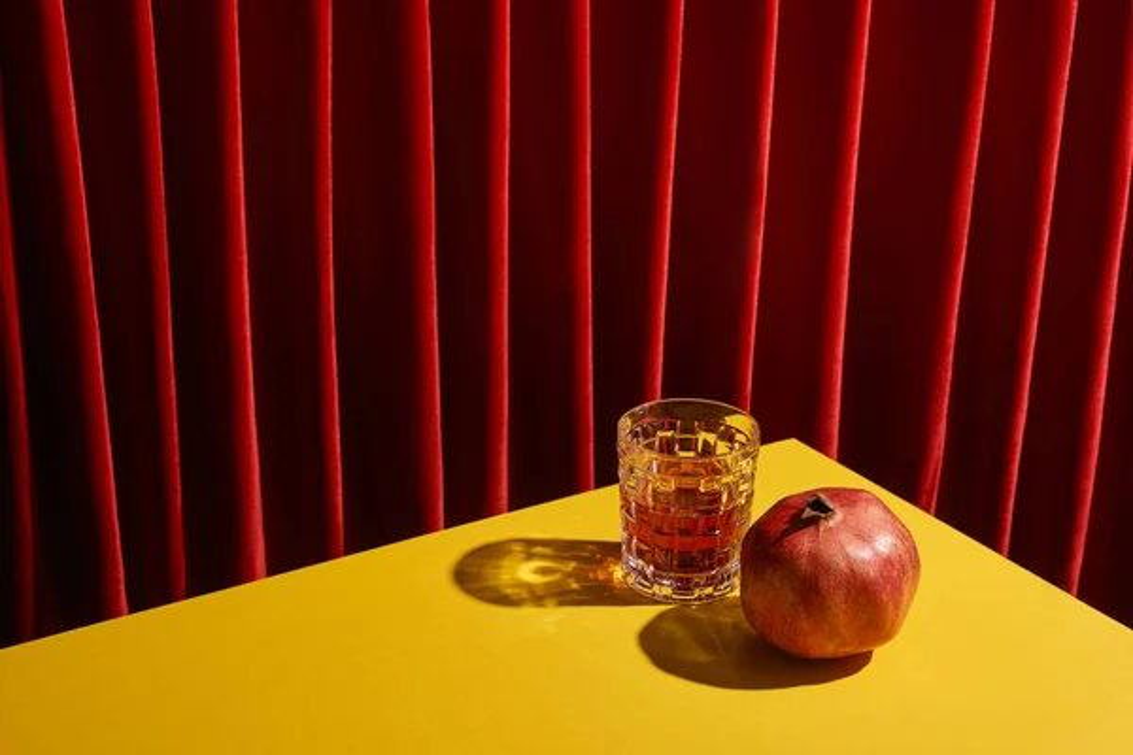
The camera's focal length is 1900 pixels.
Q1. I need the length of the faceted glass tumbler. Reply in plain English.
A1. The length of the faceted glass tumbler is about 112 mm.

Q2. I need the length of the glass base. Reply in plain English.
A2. The length of the glass base is about 62 mm.

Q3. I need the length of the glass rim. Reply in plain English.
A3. The length of the glass rim is about 81 mm.

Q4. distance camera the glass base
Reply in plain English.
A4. From where the picture was taken, the glass base is about 1041 mm away.

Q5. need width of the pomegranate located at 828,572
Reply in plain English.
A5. A grasp on the pomegranate located at 828,572 requires a jaw opening of about 93 mm.

